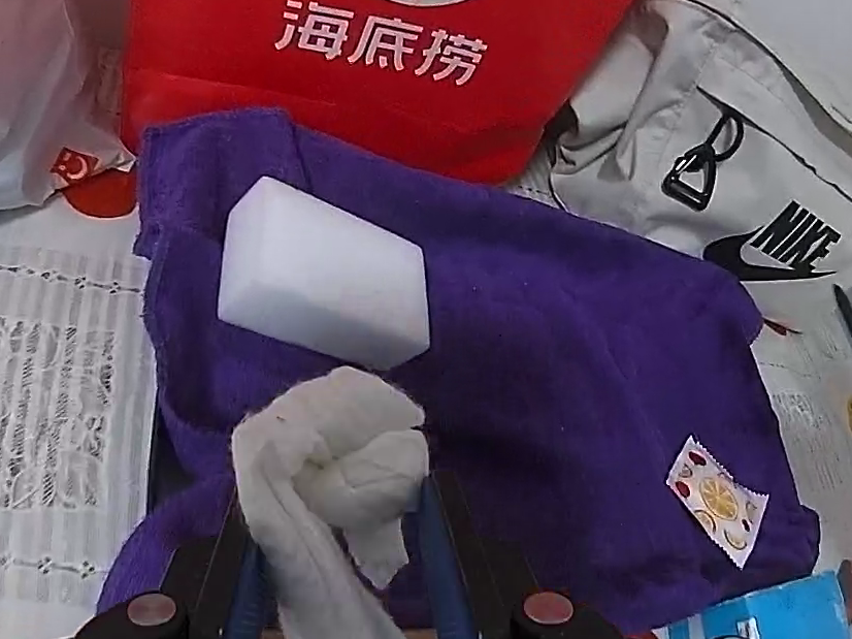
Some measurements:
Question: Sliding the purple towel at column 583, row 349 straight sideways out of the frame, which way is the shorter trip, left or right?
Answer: right

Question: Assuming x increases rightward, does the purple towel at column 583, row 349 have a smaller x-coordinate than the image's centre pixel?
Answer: no

